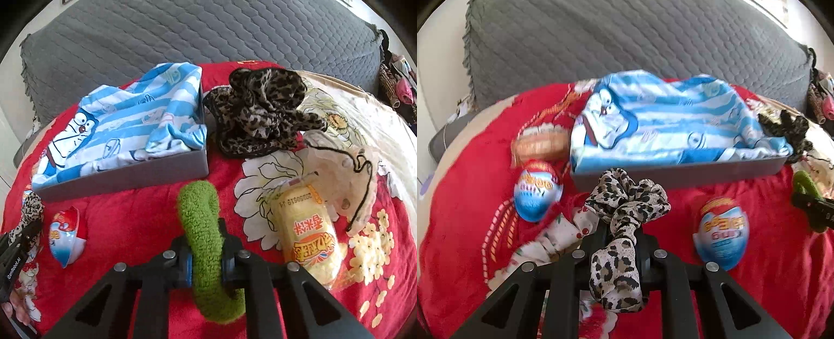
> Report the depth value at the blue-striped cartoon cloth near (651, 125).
About 262 millimetres from the camera.
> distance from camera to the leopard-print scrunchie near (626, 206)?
The leopard-print scrunchie near (626, 206) sits about 104 millimetres away.
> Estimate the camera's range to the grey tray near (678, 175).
It's about 163 millimetres away.
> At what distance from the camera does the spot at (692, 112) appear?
295 millimetres or so.
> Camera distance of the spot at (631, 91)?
Depth: 288 millimetres.
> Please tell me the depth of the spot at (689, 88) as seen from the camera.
Around 304 millimetres.
